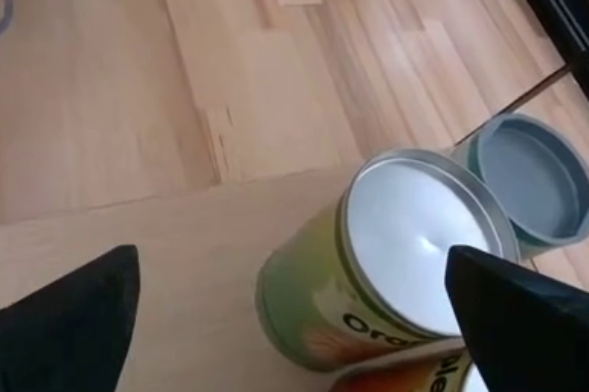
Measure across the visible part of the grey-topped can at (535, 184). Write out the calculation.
True size ≈ 6.3 cm
Opposite edges: (491, 120), (575, 241)
Apparent size = sqrt((575 - 491)^2 + (241 - 120)^2) = 147 px
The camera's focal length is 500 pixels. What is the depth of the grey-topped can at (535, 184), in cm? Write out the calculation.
Depth = focal length * true size / apparent size = 500 * 6.3 / 147 = 21.4 cm
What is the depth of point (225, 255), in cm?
24.7
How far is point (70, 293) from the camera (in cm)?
7.9
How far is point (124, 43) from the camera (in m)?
0.340
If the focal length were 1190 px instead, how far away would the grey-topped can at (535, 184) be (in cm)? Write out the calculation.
Depth = focal length * true size / apparent size = 1190 * 6.3 / 147 = 51.0 cm
